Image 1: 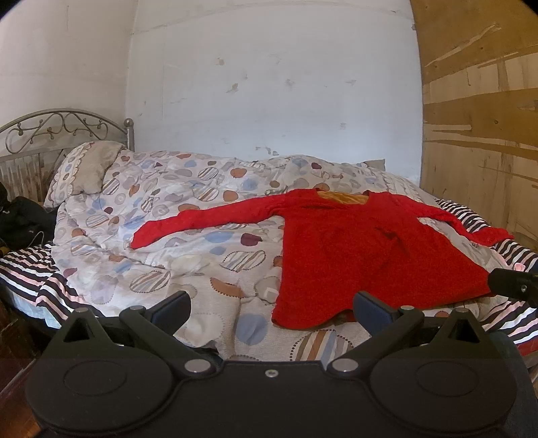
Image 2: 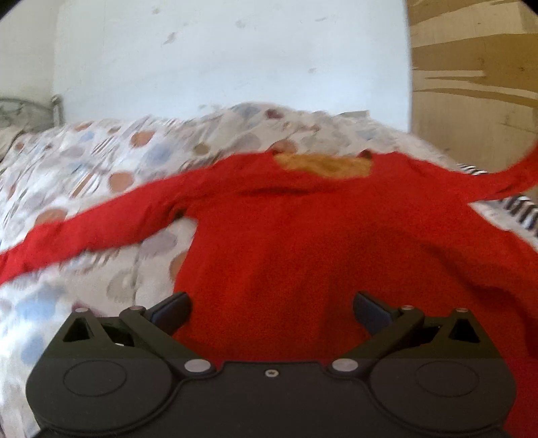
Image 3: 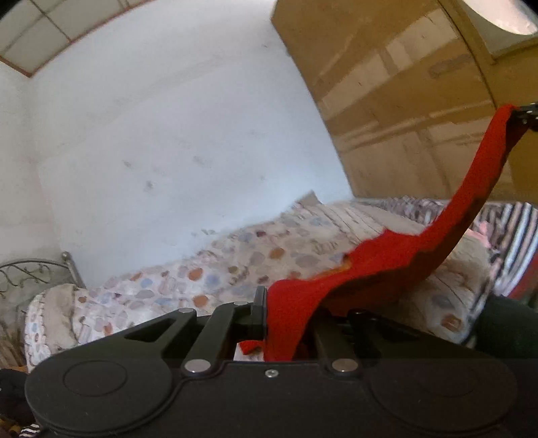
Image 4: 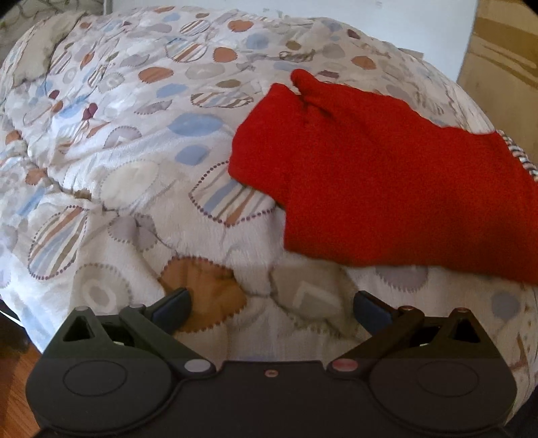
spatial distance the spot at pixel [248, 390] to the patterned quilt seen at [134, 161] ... 0.8 feet
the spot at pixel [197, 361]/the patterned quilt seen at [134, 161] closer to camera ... the spot at pixel [197, 361]
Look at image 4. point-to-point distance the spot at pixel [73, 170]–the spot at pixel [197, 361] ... 0.9 feet
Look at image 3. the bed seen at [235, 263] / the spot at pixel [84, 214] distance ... 5.0 feet
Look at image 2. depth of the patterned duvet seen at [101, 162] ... 1.4 feet
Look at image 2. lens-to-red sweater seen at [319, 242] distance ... 0.7 feet
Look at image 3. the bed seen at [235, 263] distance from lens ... 2.9 feet
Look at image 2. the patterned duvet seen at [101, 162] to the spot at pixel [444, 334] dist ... 1.9 feet
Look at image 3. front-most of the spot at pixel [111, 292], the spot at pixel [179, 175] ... the spot at pixel [111, 292]
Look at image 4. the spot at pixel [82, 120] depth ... 1.0 feet
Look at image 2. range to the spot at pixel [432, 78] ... 3.0 feet
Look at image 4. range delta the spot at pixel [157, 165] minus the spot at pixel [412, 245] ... 0.2 feet
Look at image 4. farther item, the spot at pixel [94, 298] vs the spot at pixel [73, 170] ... the spot at pixel [73, 170]
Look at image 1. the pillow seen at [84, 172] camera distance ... 2.6 feet
